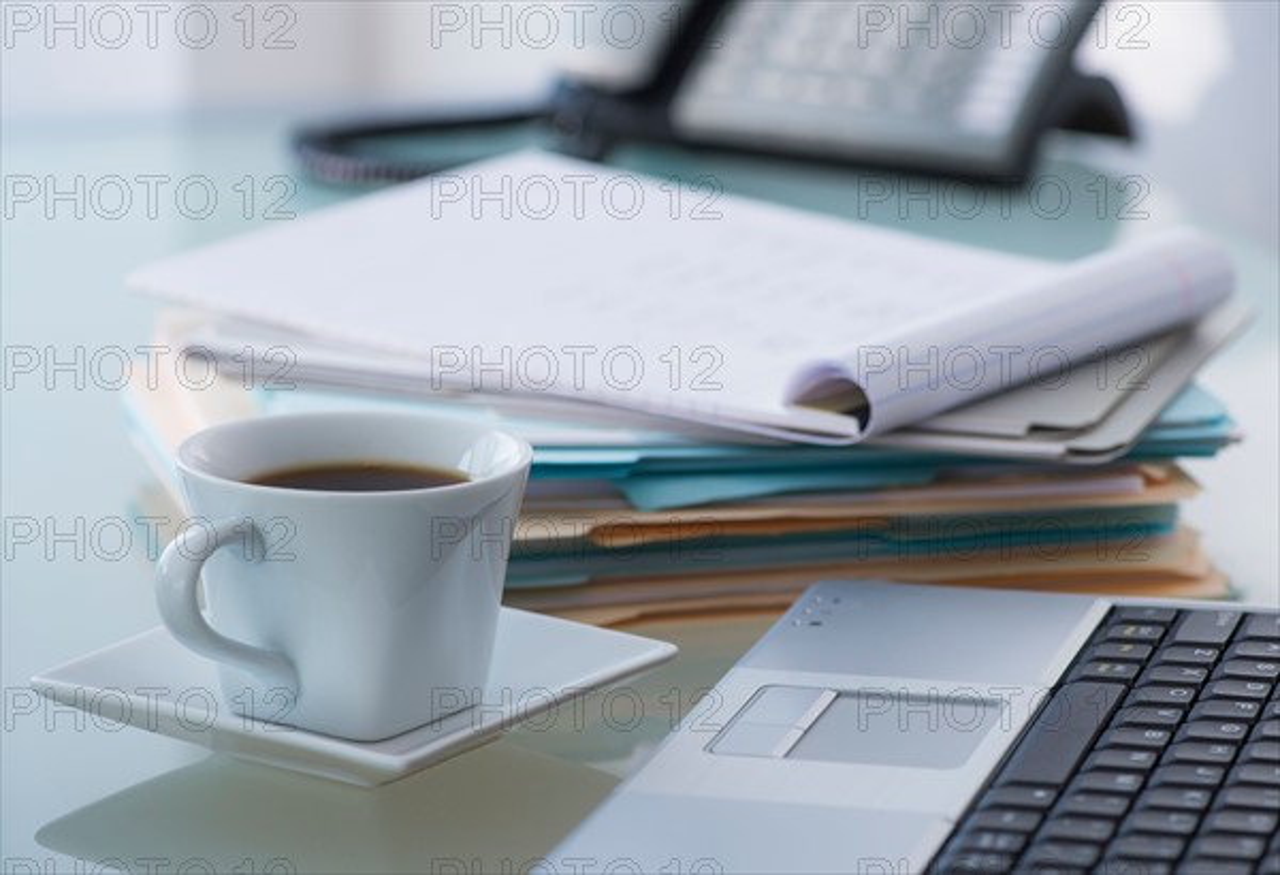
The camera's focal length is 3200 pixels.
Of the open notebook and the white coffee cup, the more distant from the viewpoint is the open notebook.
Of the white saucer at pixel (199, 705) and the stack of paper at pixel (779, 404), the one with the larger depth is the stack of paper.
A grasp on the white coffee cup requires a jaw opening of about 3in.
Measured in 3D, the distance from the open notebook at pixel (685, 297) to the stack of paper at pixel (779, 404) is 6in.
